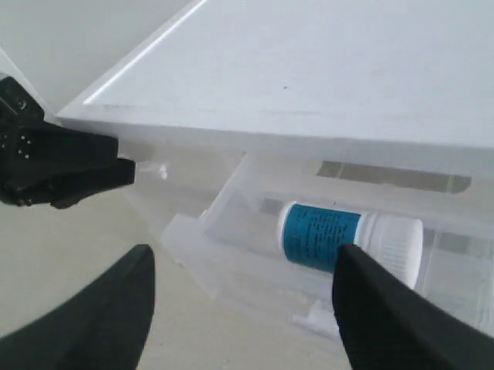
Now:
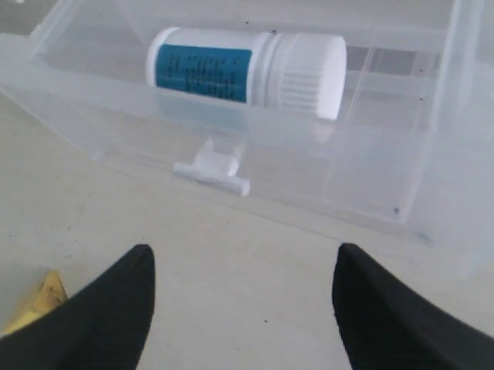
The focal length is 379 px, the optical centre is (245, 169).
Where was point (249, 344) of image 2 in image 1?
out of view
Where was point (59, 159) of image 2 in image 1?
hidden
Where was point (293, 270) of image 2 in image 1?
out of view
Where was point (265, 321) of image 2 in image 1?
out of view
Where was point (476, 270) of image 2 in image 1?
out of view
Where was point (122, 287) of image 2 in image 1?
on the gripper
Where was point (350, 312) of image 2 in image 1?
on the gripper
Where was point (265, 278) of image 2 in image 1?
out of view
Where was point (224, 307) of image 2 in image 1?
out of view
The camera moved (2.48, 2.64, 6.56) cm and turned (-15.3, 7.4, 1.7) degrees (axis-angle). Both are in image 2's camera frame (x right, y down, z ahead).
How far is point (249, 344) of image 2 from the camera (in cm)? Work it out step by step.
Match in image 1: out of view, so can't triangulate
Depth ~ 26.9 cm
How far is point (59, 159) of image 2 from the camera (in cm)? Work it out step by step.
Match in image 1: hidden, so can't triangulate
Depth ~ 41.6 cm
